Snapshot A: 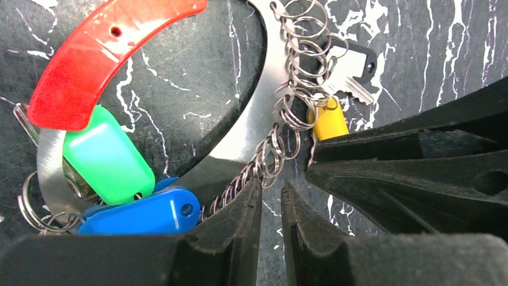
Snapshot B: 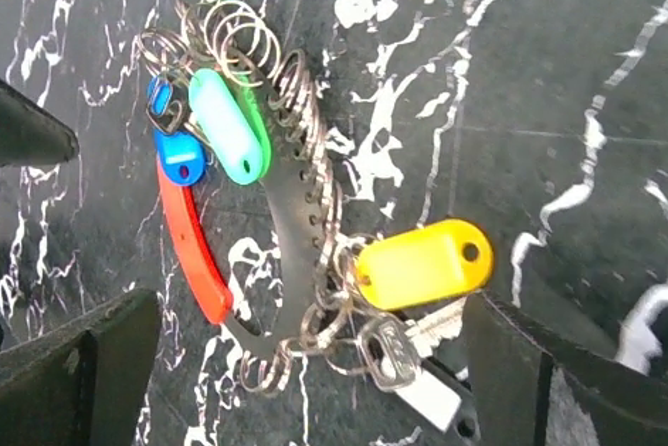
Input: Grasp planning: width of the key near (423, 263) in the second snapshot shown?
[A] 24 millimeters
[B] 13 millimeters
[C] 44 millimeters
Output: [A] 24 millimeters
